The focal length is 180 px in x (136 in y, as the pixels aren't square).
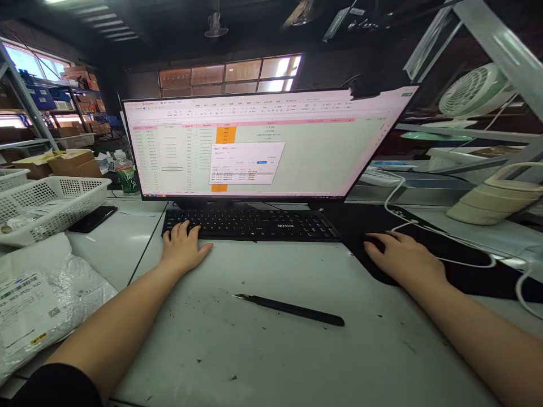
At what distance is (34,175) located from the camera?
0.380 meters

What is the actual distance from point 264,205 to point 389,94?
398mm

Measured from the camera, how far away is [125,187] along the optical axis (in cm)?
55.5

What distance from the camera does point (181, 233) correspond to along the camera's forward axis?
38.6 cm

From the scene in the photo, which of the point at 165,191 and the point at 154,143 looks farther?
the point at 165,191

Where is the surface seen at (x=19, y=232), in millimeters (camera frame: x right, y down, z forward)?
(-524, 93, 195)

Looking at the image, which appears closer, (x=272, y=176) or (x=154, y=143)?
(x=154, y=143)

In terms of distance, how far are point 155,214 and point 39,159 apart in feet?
2.060

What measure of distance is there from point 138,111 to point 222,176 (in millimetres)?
275

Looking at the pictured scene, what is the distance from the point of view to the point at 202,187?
46.7 centimetres

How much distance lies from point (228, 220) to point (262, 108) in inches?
13.69

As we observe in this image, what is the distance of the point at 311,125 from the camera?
0.455 metres

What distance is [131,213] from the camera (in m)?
0.479

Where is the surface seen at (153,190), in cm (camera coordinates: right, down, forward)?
(-29.9, -5.0, 42.1)

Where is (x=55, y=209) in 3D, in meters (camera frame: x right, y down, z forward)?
(-0.532, 0.026, 0.279)

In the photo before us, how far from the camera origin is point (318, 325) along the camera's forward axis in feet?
1.159

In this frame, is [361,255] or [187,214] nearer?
[187,214]

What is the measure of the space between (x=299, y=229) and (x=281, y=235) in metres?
0.059

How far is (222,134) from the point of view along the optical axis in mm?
394

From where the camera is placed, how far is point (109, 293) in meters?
0.237

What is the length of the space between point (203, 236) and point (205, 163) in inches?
9.62
